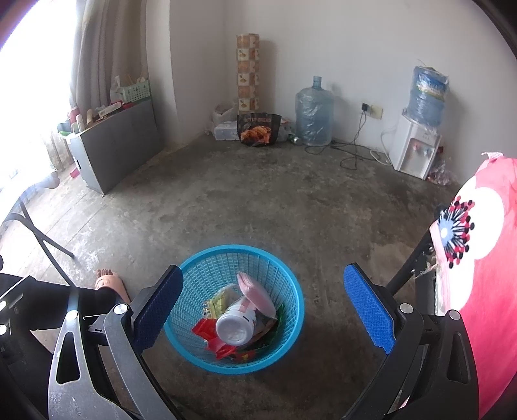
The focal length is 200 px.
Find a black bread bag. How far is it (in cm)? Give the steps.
Location: (258, 129)
Edge pixels: (237, 129), (279, 129)
Span in pixels = 279 - 237 = 42 px
True span ≈ 26.3 cm
Depth = focal length × true span / span in pixels = 200 × 26.3 / 42 = 125.2 cm
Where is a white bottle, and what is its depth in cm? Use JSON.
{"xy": [234, 326], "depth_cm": 28.7}
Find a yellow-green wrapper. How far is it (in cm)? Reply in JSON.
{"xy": [218, 302], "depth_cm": 39.8}
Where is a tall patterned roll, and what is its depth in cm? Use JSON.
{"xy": [247, 68], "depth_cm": 112.3}
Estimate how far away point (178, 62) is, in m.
0.95
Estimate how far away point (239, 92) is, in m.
1.26
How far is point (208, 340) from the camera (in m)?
0.33
